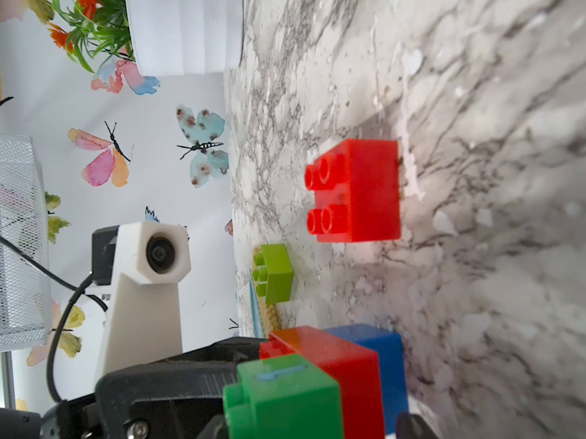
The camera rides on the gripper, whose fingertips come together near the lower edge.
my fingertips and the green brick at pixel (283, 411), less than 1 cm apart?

No.

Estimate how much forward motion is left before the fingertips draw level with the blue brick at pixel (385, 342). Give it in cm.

That'd be 2.6 cm.

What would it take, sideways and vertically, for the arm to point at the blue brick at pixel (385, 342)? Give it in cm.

Just 2.7 cm to the right and 1.2 cm up.

